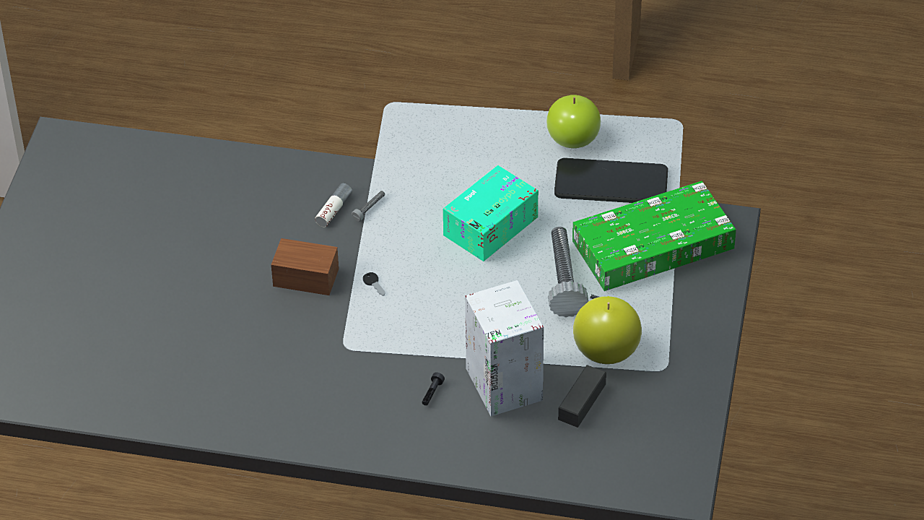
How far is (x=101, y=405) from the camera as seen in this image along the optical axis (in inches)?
120.35

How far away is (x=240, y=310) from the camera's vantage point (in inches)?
124.34

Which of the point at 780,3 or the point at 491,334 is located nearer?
the point at 491,334

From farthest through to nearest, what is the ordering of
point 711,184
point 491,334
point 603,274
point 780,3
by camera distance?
point 780,3 → point 711,184 → point 603,274 → point 491,334

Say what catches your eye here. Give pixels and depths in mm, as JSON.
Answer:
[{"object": "bolt", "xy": [566, 289], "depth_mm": 3110}, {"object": "phone", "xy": [609, 180], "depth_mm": 3291}]

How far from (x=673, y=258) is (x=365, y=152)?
157.9 cm

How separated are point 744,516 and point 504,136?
1020 millimetres

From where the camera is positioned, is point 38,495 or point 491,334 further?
point 38,495

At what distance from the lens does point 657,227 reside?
3.194 metres

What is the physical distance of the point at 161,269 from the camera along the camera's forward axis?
10.518 ft

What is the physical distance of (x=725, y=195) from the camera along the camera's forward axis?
15.101 ft

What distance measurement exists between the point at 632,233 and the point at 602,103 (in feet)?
5.256

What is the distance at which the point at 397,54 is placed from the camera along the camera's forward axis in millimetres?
4867

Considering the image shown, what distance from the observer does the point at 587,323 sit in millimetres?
3047

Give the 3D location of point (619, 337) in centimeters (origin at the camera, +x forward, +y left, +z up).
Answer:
(303.9, -18.4, -9.1)

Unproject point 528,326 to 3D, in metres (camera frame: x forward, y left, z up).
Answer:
(2.958, -0.075, -0.075)

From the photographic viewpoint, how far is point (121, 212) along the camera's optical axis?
3274 millimetres

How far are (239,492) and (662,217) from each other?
120.3cm
